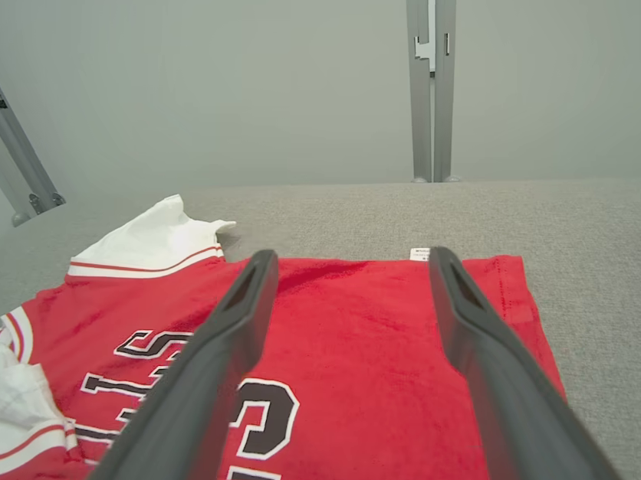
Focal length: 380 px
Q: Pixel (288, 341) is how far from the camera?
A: 26.6 cm
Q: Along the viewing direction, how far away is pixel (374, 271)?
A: 30.2 cm
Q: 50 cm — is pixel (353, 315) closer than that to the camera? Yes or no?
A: yes
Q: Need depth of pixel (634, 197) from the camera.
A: 36.7 cm
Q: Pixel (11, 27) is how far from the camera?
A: 82.5 cm
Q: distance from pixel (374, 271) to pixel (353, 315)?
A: 4.7 cm
